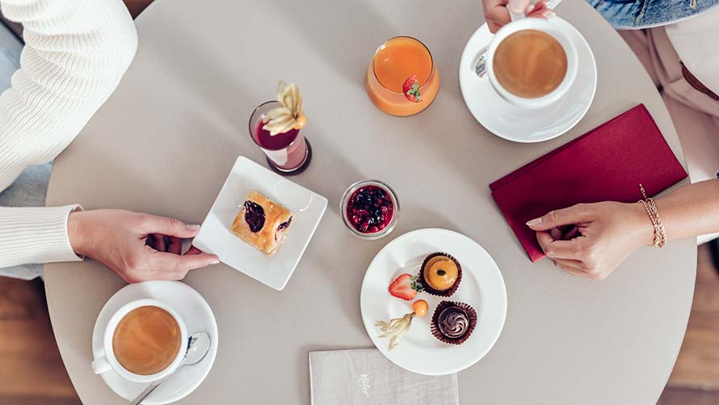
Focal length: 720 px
I'd like the distance from the camera to the white coffee cup at pixel <544, 28>. No need to be exact. Answer in a sentence.
The white coffee cup at pixel <544, 28> appears at a camera distance of 76 centimeters.
Judging from the image, how far is the square white plate at pixel <241, 248> from the white coffee cup at pixel <544, 28>? No need to be exact. Answer in a sentence.
Measured point to point, the square white plate at pixel <241, 248> and the white coffee cup at pixel <544, 28> are 41 centimeters apart.
How far is it from the glass of orange juice at pixel <402, 77> over to the dessert glass at pixel <280, 144>? No need to be exact. Answer in a sentence.
The dessert glass at pixel <280, 144> lies at a distance from the glass of orange juice at pixel <402, 77> of about 17 centimeters.
Work out how far the round white plate at pixel <419, 332> is from the camera's viewpoint. No need to be exact. Answer in a sentence.
The scene depth at the round white plate at pixel <419, 332> is 82 centimeters.
What's the distance from my viewpoint to the red notebook? No need to be exact. Answer in a sentence.
The depth of the red notebook is 83 centimeters.
Could you check if the dessert glass at pixel <280, 144> is closer to the camera than 120 centimeters? Answer yes or no.
yes
Guess how far the square white plate at pixel <241, 248> is from the lens. No need to be exact. Answer in a sentence.
The scene depth at the square white plate at pixel <241, 248> is 82 centimeters.
Is the point at <435, 175> more distant from the camera than 100 centimeters? Answer yes or no.
no
